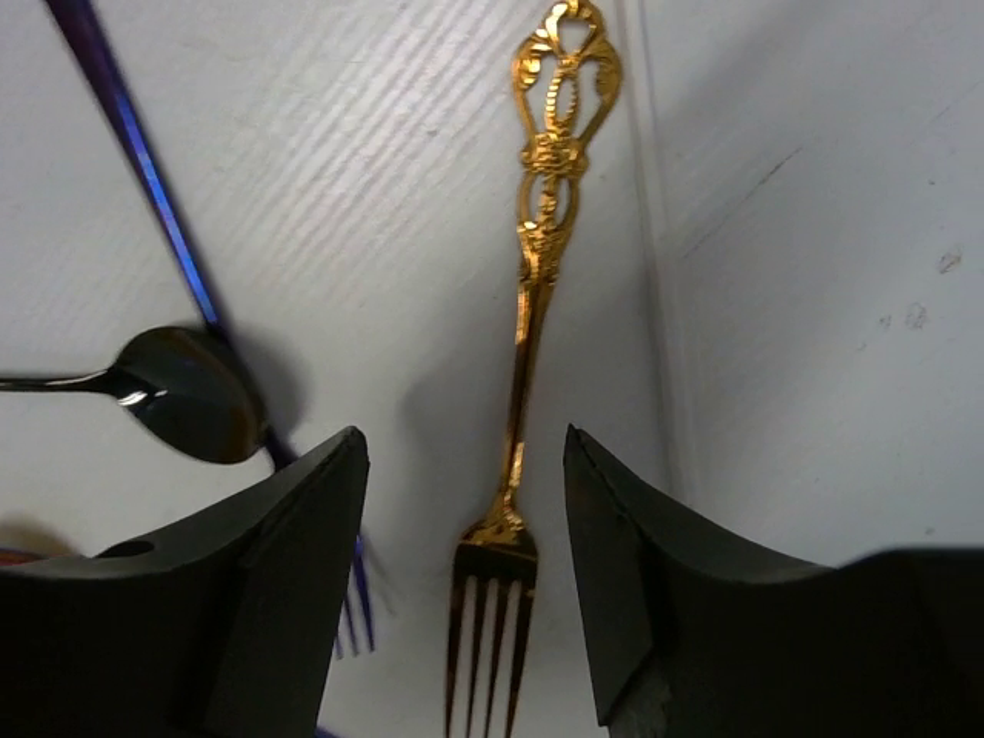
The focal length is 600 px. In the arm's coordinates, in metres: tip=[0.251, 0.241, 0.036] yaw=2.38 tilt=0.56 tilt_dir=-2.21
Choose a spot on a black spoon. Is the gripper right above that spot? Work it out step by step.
Black spoon: at (176, 377)
Going straight down, the gripper lands at: (477, 408)
Gap right in the image ≈ -0.077 m
Gap up in the image ≈ 0.014 m
Image right, in the arm's axes = (cos(yaw), sin(yaw)) = (cos(2.38), sin(2.38)) = (-0.724, 0.690)
Image up, in the arm's axes = (-sin(yaw), cos(yaw)) = (-0.690, -0.724)
Move = gap right · image right + gap up · image up = -0.077 · (-0.724, 0.690) + 0.014 · (-0.690, -0.724) = (0.046, -0.063) m
New position = tip + move = (0.251, 0.241) + (0.046, -0.063) = (0.297, 0.178) m
Length of the move = √(0.046² + (-0.063)²) = 0.078 m
Lined up (within 0.02 m)? 0.078 ≥ 0.02, so no
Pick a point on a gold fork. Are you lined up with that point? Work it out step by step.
Gold fork: at (497, 549)
Going straight down, the gripper lands at: (477, 408)
Gap right in the image ≈ 0.006 m
Gap up in the image ≈ -0.045 m
Image right, in the arm's axes = (cos(yaw), sin(yaw)) = (cos(2.38), sin(2.38)) = (-0.724, 0.690)
Image up, in the arm's axes = (-sin(yaw), cos(yaw)) = (-0.690, -0.724)
Move = gap right · image right + gap up · image up = 0.006 · (-0.724, 0.690) + (-0.045) · (-0.690, -0.724) = (0.027, 0.037) m
New position = tip + move = (0.251, 0.241) + (0.027, 0.037) = (0.278, 0.278) m
Length of the move = √(0.027² + 0.037²) = 0.046 m
Lined up (within 0.02 m)? 0.046 ≥ 0.02, so no
